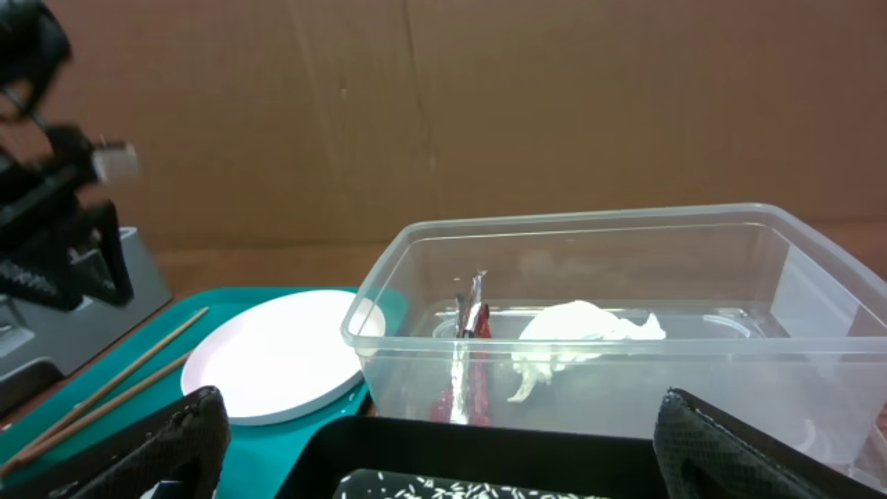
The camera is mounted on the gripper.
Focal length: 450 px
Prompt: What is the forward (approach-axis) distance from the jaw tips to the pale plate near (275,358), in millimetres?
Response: 265 millimetres

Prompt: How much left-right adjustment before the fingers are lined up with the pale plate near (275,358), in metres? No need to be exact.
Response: left by 0.16 metres

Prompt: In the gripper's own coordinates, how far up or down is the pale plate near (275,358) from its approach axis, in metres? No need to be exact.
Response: down by 0.20 metres

